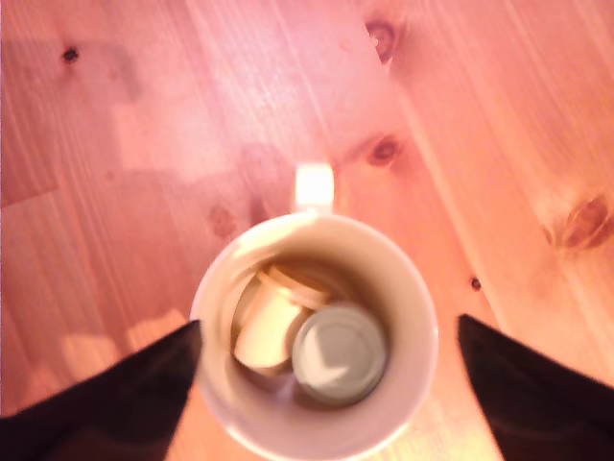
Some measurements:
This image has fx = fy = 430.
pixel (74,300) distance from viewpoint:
212mm
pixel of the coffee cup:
(313,337)
